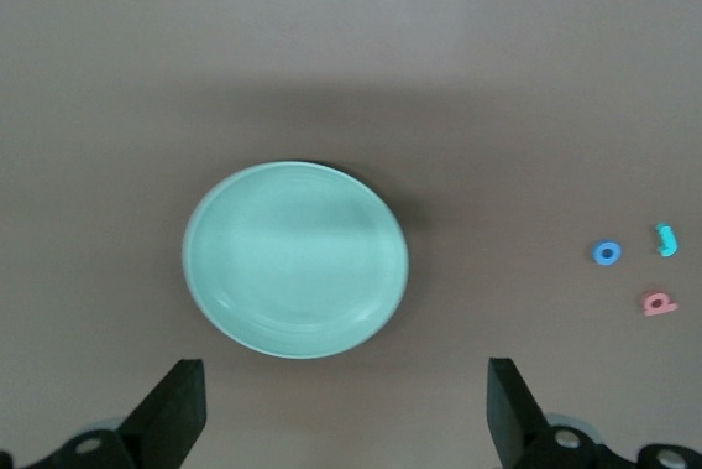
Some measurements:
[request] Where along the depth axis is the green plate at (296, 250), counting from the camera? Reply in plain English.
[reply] The green plate sits about 44.9 centimetres away.
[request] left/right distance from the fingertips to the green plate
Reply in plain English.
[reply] It's 6.7 centimetres to the left.
